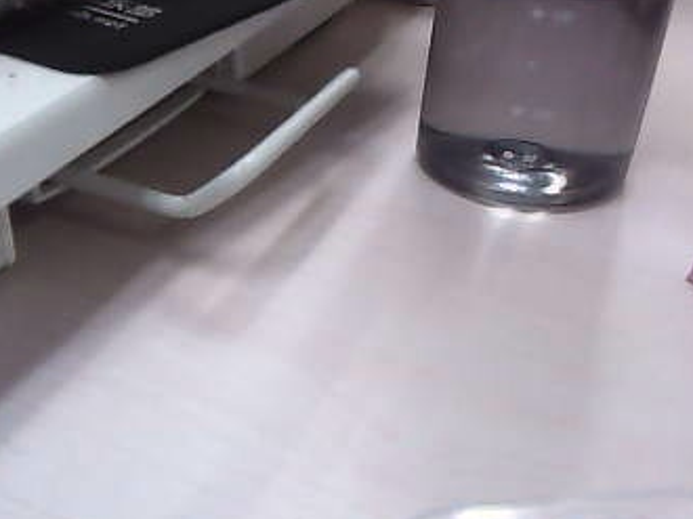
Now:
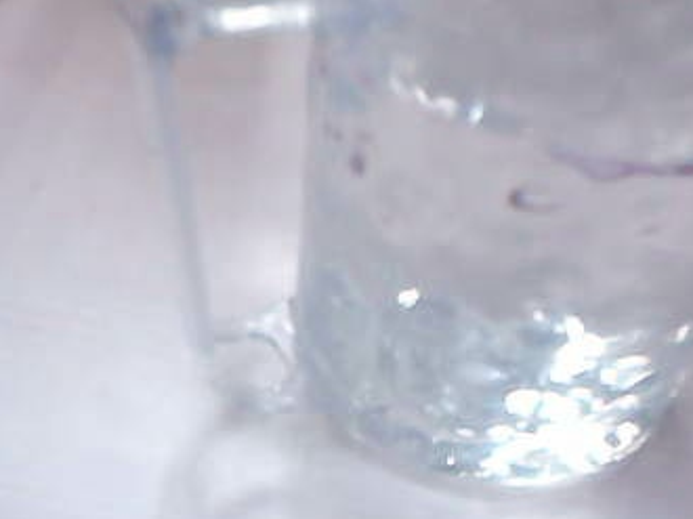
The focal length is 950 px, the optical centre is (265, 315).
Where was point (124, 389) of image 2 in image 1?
out of view
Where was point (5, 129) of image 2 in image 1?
[275, 442]
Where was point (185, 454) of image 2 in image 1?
out of view
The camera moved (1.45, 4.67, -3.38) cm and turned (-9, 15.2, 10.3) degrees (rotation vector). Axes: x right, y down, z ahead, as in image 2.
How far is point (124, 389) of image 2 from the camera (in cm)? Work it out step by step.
Match in image 1: out of view, so can't triangulate
Depth: about 18.0 cm
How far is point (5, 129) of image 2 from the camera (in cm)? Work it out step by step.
Match in image 1: (275, 442)
Lens distortion: small
Corrected for the turn = (275, 442) rotated by (9, -15.2, -10.3) degrees = (29, 313)
Disparity in y = 313 - 129 = 184 px
Pixels from centre = 313 - 315 = -2 px
Depth = (focal length * move down - pixels from centre * move ahead) / disparity = (950 * 4.67 - (-2) * (-3.38)) / 184 = (4436.5 - 6.76) / 184 = 4429.74 / 184 = 24.1 cm
